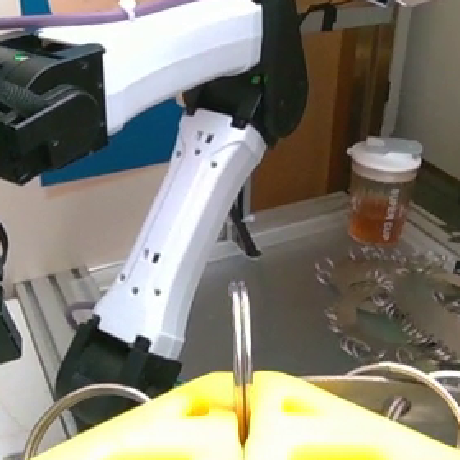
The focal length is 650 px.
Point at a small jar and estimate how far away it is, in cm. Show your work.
Position in the image: (386, 165)
Edge pixels: (384, 138), (384, 243)
Span in the image = 243 - 138 = 105 px
Real span ~ 14.3 cm
Distance from the camera = focal length * real span / span in the image = 650 * 14.3 / 105 = 88.5 cm
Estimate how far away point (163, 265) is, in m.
0.49
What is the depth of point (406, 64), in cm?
284.1
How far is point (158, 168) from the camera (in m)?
0.82
